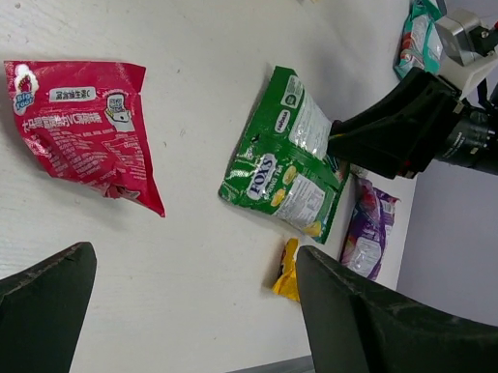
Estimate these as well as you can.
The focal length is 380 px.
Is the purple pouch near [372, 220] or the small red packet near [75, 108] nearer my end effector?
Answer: small red packet
